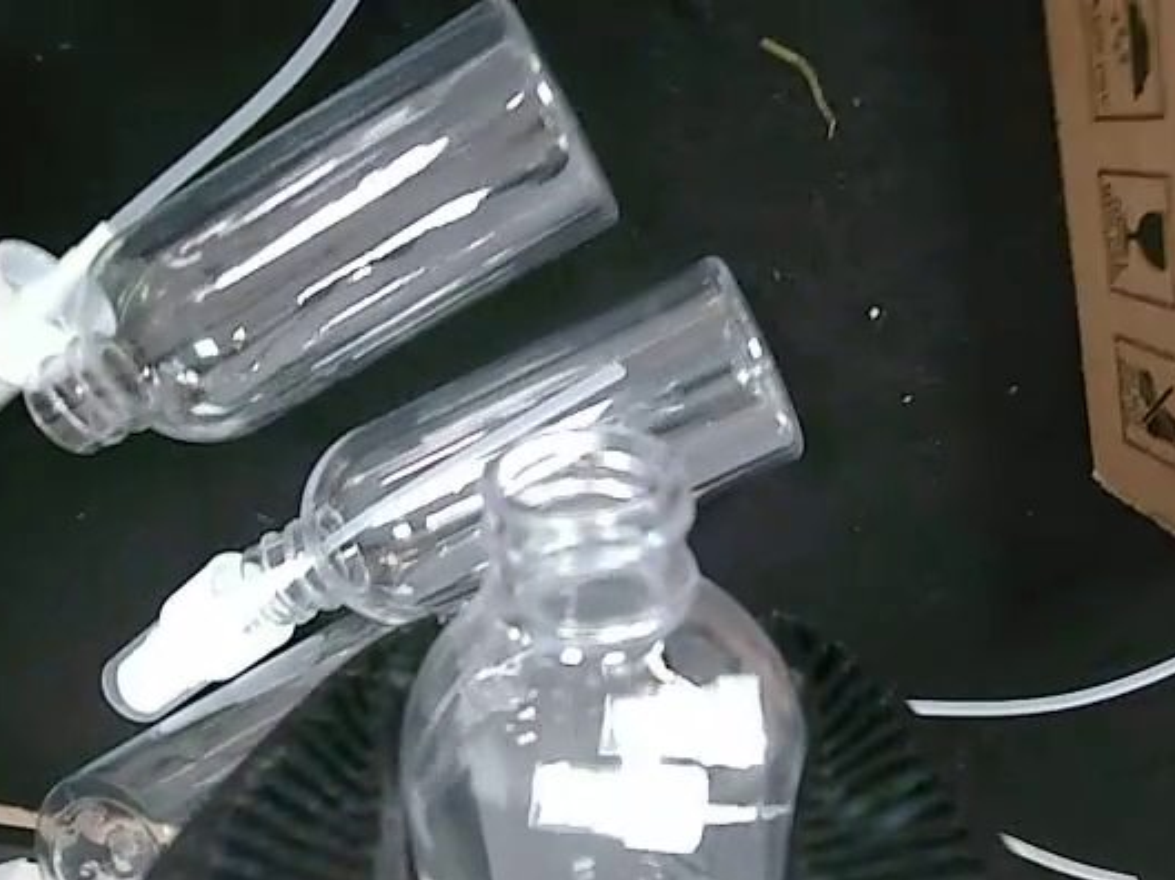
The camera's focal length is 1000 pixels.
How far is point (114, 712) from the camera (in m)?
0.235
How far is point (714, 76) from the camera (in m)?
0.197
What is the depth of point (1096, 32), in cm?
17.7
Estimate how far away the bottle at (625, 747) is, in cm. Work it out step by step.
Real span ~ 4.4 cm
Edge pixels: (403, 747), (802, 747)
Apparent span = 802 - 403 = 399 px
Distance from the camera = focal length * real span / apparent span = 1000 * 4.4 / 399 = 11.0 cm
